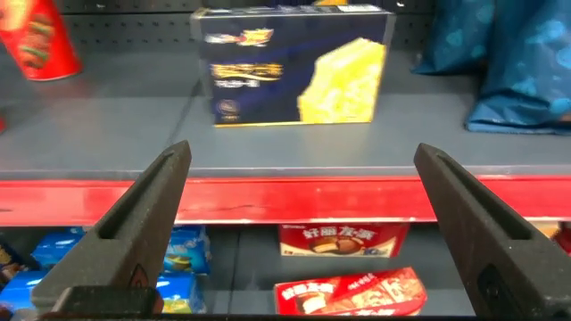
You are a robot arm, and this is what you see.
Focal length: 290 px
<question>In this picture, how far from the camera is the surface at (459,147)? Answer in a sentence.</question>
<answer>The surface at (459,147) appears at a camera distance of 27.1 centimetres.</answer>
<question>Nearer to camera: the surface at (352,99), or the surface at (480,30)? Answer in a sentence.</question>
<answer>Of the two, the surface at (352,99) and the surface at (480,30), the one nearest the camera is the surface at (352,99).</answer>
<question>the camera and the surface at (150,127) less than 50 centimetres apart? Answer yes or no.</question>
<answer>Yes.</answer>
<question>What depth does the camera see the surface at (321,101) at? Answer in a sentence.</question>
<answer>The range from the camera to the surface at (321,101) is 29.6 centimetres.</answer>
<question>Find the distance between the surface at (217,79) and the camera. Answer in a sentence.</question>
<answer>Along the camera's viewing axis, the surface at (217,79) is 27.9 centimetres out.</answer>
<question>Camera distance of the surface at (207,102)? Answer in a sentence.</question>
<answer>The range from the camera to the surface at (207,102) is 35.2 centimetres.</answer>
